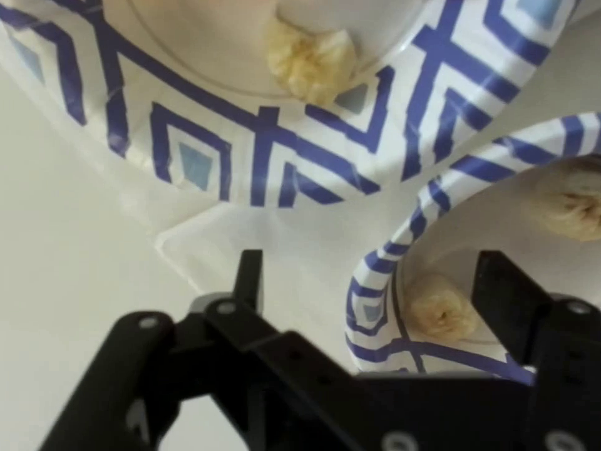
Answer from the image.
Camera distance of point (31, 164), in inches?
6.8 inches
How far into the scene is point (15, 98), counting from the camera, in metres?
0.158 metres
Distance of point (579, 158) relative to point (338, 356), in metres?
0.138 metres
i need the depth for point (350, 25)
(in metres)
0.150 metres
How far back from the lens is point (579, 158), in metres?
0.170 metres
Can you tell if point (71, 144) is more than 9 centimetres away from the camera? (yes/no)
yes
